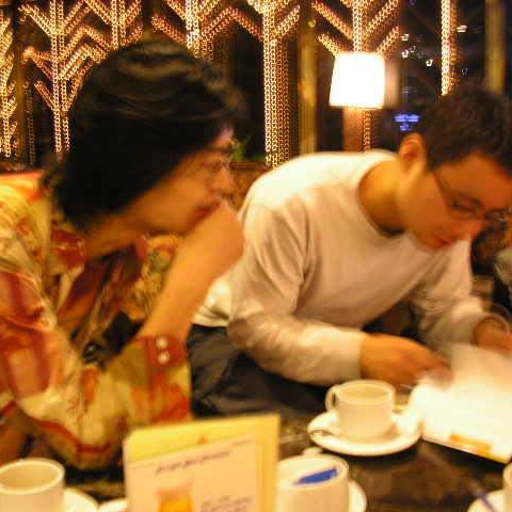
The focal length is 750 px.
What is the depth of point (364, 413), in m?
0.97
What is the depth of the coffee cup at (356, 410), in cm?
99.6
